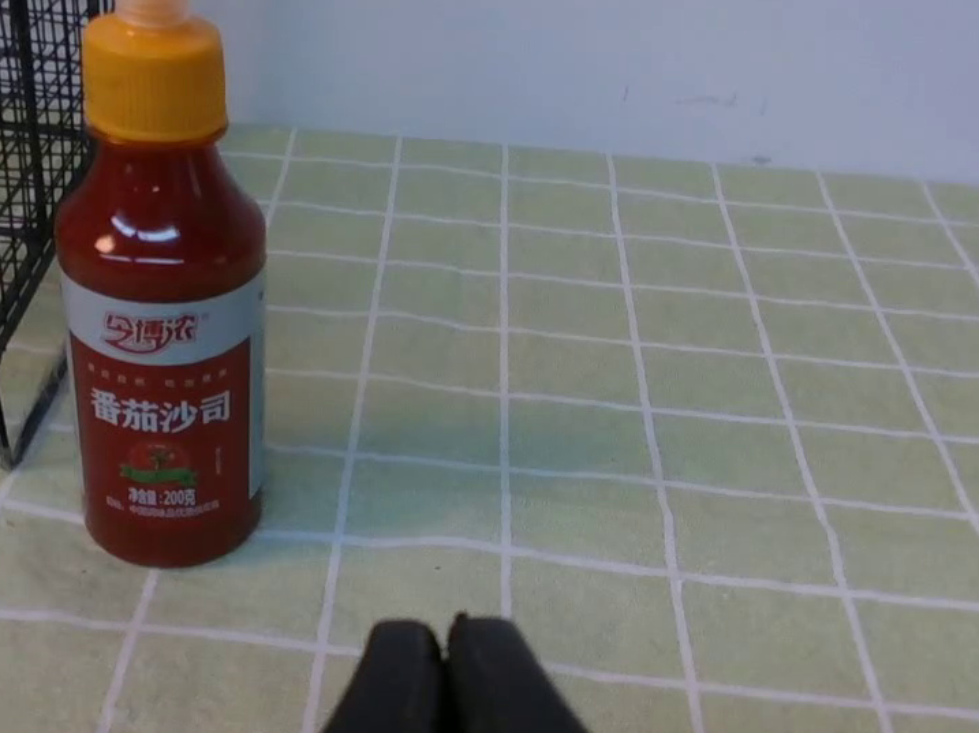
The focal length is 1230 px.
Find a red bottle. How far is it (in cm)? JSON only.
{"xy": [156, 220], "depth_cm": 28.4}
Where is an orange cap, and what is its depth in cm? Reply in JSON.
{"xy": [150, 45], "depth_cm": 27.2}
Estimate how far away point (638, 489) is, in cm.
39.0
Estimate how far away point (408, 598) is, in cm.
34.1
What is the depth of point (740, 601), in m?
0.353
